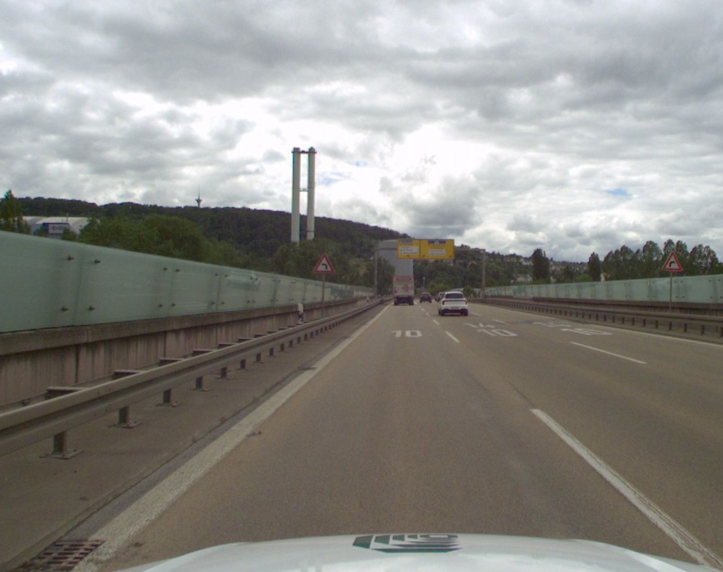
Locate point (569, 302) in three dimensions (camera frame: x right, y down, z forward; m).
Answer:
(14.20, 1.11, 42.63)

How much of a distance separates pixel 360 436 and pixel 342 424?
795 millimetres

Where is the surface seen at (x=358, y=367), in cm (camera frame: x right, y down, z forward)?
(-3, 172, 1381)

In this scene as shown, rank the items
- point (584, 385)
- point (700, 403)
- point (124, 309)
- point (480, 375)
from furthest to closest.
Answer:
point (480, 375) → point (584, 385) → point (124, 309) → point (700, 403)

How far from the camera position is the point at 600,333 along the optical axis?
2321cm

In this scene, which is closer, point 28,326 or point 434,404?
point 28,326

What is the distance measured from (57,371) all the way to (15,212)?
7679 centimetres

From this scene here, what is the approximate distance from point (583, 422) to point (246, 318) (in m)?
10.7

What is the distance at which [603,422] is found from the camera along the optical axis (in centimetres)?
741

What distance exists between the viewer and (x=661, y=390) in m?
9.79

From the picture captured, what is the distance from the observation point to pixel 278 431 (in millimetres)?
7284

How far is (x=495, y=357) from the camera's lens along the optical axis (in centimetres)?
1531

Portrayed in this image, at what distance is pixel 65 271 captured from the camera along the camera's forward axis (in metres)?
7.93

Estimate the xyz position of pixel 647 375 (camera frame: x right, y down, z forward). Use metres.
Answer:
(5.36, 1.63, 11.63)

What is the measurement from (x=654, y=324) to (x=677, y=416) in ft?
70.2

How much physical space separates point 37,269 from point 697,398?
8699 millimetres

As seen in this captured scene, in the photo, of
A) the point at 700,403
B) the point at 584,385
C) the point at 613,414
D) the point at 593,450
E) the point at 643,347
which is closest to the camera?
the point at 593,450

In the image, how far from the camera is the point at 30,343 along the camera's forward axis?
7.00 m

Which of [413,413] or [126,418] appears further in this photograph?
[413,413]

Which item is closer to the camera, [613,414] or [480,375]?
[613,414]

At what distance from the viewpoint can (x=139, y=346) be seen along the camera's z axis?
10.0m

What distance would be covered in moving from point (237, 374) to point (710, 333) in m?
17.0

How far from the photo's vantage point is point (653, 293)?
92.4 feet
